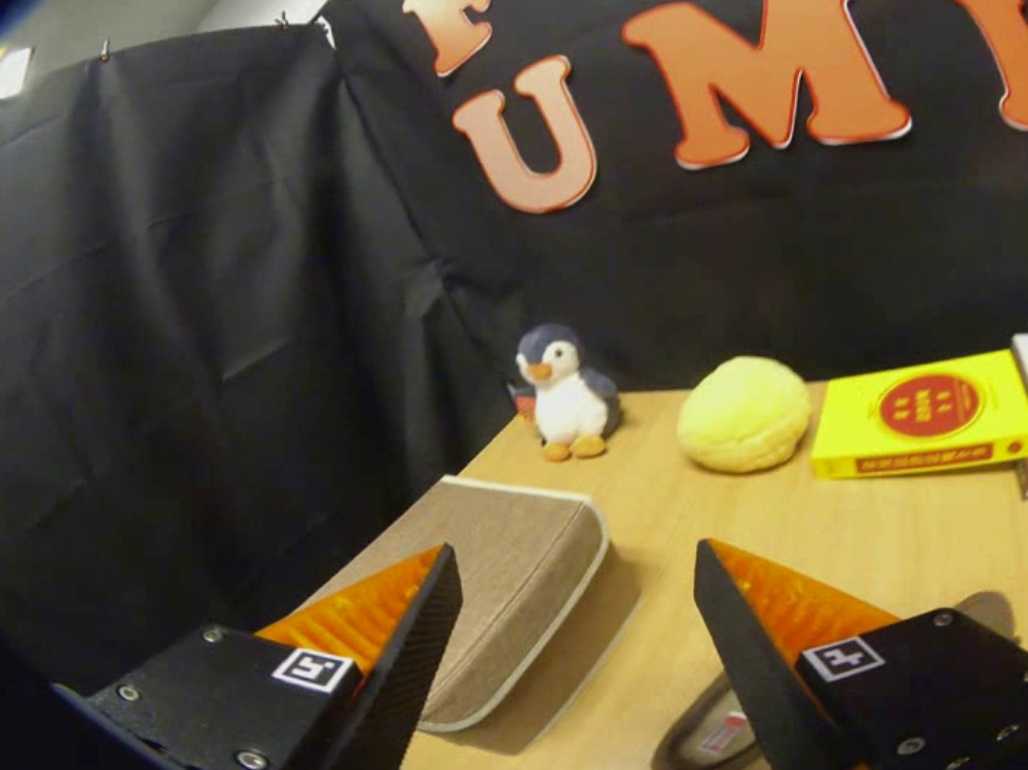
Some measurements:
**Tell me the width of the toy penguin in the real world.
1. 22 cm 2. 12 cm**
2.

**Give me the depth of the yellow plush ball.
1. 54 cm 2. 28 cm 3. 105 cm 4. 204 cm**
1.

